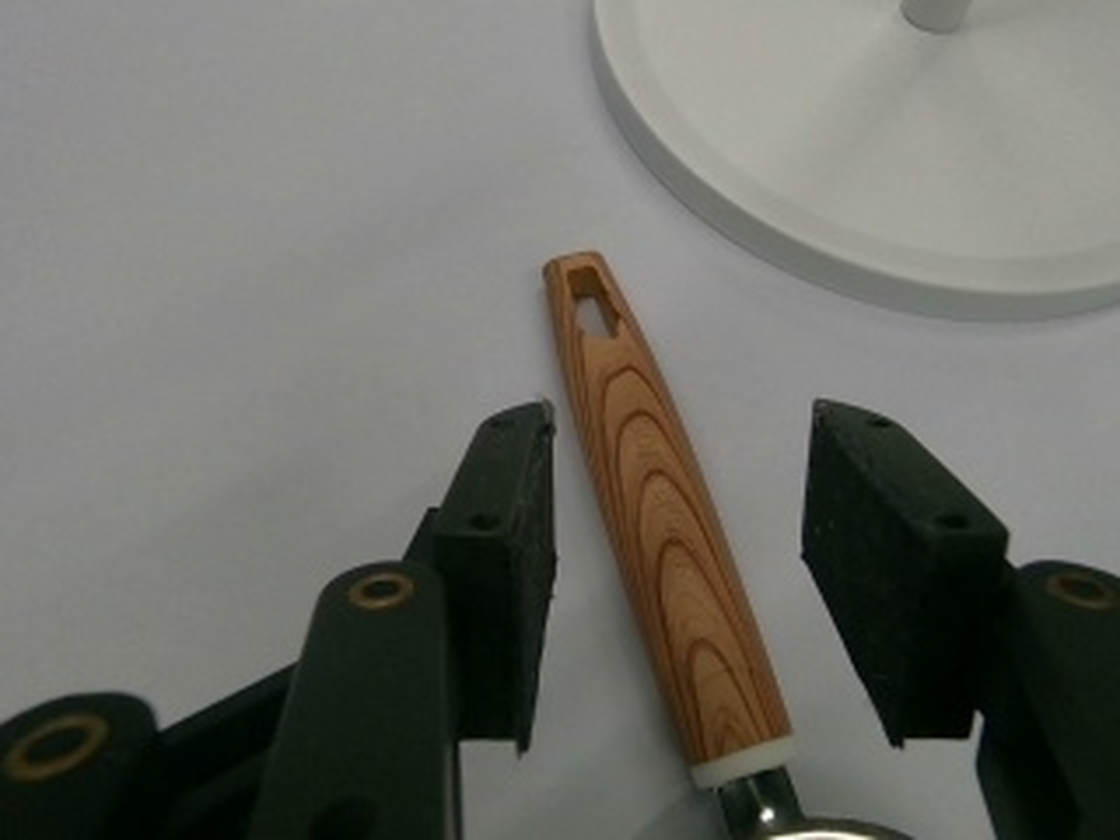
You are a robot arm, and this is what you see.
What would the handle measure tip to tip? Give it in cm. 11.8
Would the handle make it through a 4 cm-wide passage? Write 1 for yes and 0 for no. 1
